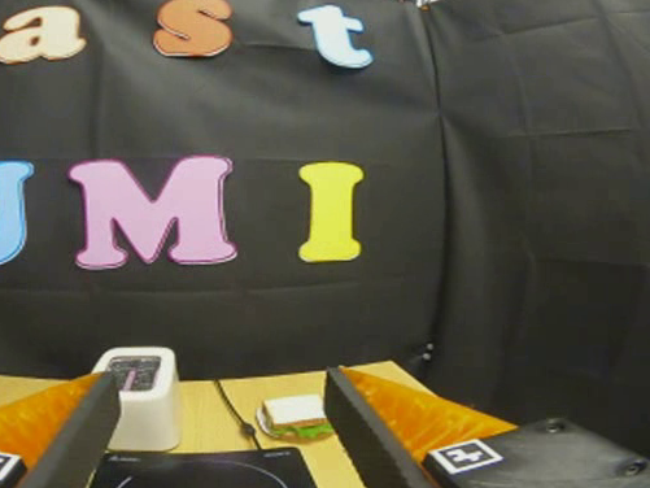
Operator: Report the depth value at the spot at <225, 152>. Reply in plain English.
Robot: Somewhere near 82.2 centimeters.
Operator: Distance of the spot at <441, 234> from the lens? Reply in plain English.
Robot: Maybe 110.5 centimeters.
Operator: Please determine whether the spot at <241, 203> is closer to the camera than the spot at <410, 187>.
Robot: Yes
